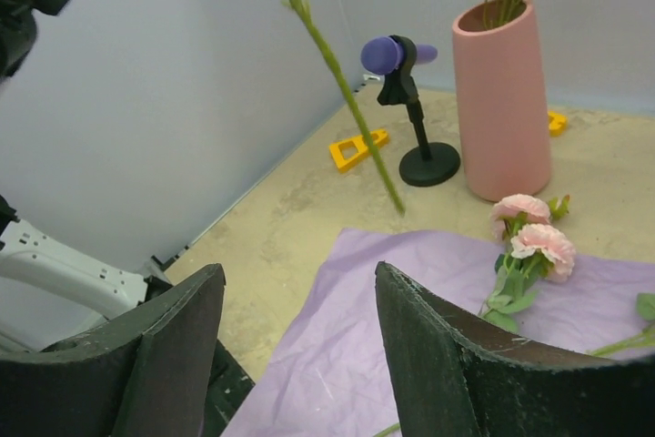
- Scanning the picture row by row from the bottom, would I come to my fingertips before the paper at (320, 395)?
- No.
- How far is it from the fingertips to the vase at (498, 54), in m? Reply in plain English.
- Measured at the fingertips, my distance to the vase at (498, 54) is 0.444 metres.
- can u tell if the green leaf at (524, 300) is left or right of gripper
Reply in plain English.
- Compared with the jaws, the green leaf at (524, 300) is off to the right.
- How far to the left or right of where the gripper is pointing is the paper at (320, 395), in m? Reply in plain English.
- Measured sideways from the fingers, the position of the paper at (320, 395) is 0.029 metres right.
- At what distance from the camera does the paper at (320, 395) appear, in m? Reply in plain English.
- The paper at (320, 395) sits 0.528 metres from the camera.
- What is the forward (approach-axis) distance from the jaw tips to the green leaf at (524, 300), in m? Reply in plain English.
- The forward distance from the fingertips along the tool axis to the green leaf at (524, 300) is 0.161 metres.
